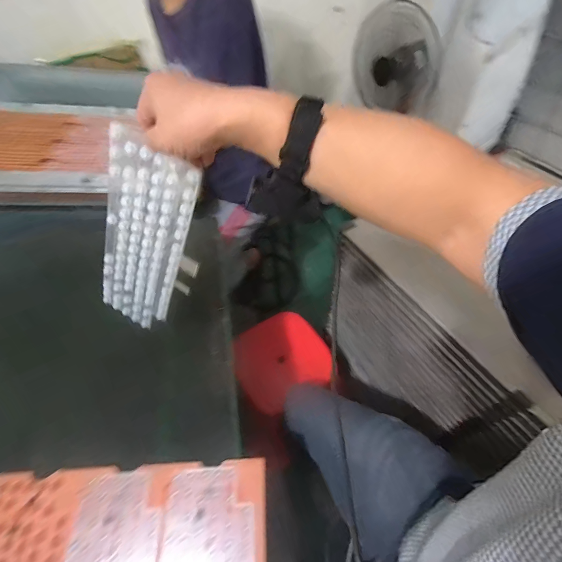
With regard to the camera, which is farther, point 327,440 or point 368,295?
point 368,295

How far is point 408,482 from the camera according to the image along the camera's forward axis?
453 mm

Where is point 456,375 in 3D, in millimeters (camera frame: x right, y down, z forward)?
(349, 188, 605)

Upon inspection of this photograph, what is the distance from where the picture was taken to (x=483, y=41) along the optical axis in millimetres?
1118

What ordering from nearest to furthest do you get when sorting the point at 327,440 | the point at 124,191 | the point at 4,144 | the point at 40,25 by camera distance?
1. the point at 124,191
2. the point at 327,440
3. the point at 4,144
4. the point at 40,25

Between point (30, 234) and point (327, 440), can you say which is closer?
point (327, 440)

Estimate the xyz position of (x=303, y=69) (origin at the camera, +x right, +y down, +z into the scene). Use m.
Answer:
(0.111, -1.022, 1.471)

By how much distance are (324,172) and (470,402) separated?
58.8 cm

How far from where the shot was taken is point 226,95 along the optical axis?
242 millimetres

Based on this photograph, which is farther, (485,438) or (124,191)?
(485,438)

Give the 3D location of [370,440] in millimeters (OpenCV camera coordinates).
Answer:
(152, 272, 521)

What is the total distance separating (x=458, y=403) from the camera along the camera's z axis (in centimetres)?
63.6

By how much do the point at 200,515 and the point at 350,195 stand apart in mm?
441

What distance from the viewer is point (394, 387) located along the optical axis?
0.847 m

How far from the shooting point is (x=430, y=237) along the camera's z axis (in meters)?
0.258

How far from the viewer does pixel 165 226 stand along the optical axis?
375 mm

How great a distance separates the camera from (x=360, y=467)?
1.647ft

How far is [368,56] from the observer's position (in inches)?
45.42

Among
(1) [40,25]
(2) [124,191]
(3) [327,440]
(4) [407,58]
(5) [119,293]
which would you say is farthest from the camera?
(1) [40,25]

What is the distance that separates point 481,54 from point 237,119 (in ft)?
4.560

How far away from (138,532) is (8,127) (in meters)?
1.314

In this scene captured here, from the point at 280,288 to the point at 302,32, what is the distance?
1.157 metres

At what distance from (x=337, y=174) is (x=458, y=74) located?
1.399 m
